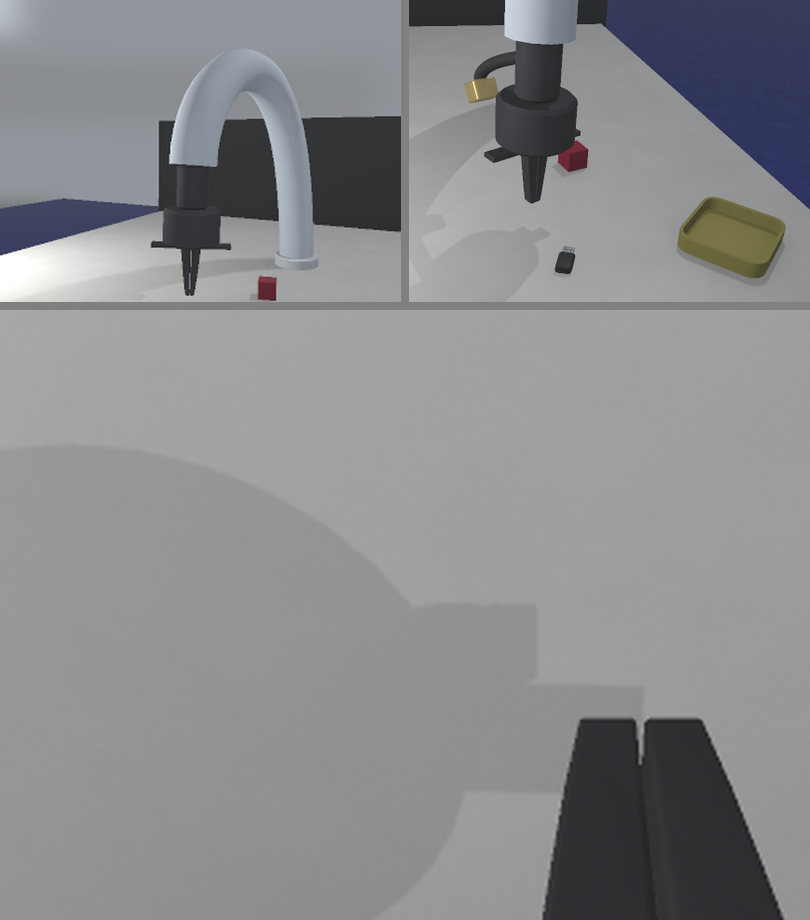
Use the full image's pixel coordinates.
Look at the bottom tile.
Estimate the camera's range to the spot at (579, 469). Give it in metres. 0.135
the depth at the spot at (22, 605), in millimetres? 157
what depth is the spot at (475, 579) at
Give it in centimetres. 14.5
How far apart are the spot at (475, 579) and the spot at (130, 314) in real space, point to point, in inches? 2.1
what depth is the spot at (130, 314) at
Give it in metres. 0.131
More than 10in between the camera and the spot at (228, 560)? No.
